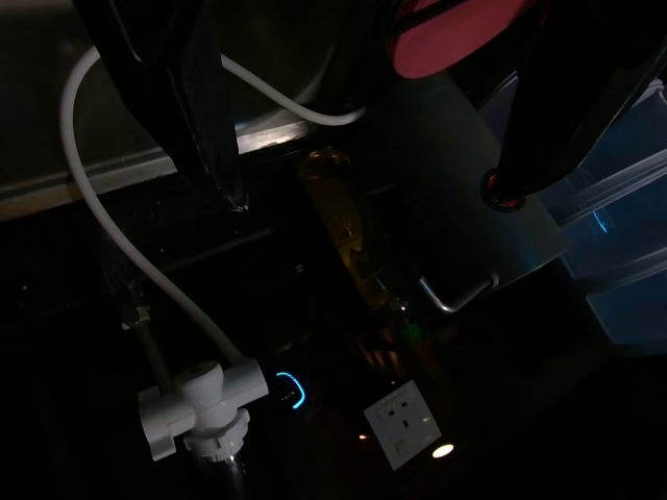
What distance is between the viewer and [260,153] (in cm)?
48.6

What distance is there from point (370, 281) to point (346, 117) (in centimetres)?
19.7

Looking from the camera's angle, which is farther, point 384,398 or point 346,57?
point 384,398

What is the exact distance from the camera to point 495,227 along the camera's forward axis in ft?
1.321

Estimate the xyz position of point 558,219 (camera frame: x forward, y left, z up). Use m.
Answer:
(0.552, -0.307, 0.053)

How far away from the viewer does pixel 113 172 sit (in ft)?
1.354

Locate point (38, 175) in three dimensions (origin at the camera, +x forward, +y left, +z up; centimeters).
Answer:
(38.6, 27.5, 7.8)

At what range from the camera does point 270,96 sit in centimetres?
43.0

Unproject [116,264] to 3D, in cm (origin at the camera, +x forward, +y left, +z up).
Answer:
(40.0, 20.8, -0.5)

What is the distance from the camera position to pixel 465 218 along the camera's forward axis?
412 millimetres

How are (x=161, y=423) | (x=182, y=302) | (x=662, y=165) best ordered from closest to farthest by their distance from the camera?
(x=161, y=423) < (x=182, y=302) < (x=662, y=165)

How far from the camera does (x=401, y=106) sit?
436 mm

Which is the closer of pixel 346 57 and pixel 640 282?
pixel 346 57

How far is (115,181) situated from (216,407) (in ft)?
0.885

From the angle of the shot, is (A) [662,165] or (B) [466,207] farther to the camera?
(A) [662,165]

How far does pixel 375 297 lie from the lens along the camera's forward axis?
510mm

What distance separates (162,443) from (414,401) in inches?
13.90

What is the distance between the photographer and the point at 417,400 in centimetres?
53.3

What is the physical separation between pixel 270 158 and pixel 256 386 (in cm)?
30.1

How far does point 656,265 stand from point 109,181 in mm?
618

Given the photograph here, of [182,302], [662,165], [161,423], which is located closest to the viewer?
[161,423]

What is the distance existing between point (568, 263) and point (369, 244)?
277mm

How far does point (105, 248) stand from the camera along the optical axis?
404mm
